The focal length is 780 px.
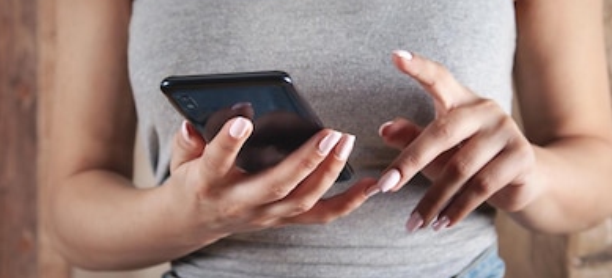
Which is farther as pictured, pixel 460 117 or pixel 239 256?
pixel 239 256

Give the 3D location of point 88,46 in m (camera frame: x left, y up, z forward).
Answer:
(0.27, 0.11, 0.95)

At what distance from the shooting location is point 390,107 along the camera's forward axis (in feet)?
2.71

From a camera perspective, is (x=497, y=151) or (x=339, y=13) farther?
(x=339, y=13)

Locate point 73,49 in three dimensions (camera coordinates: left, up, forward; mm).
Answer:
(291, 112, 962)

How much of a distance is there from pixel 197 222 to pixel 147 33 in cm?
27

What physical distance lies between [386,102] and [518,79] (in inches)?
9.6

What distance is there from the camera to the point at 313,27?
822mm

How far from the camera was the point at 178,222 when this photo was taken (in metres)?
0.74

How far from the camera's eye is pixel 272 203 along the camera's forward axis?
0.65 meters

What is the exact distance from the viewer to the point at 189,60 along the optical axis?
0.84m

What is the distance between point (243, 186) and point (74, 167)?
39 cm

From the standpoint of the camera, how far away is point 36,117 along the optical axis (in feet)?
5.78

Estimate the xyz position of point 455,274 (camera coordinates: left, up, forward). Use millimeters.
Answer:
(-161, -147, 866)

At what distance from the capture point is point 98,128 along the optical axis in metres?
0.95

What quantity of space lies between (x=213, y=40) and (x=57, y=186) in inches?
11.3

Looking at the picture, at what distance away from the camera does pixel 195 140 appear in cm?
65

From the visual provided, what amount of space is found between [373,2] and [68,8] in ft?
1.31

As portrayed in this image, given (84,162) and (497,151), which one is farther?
(84,162)

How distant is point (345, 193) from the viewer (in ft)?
2.24

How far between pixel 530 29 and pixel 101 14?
0.52 metres
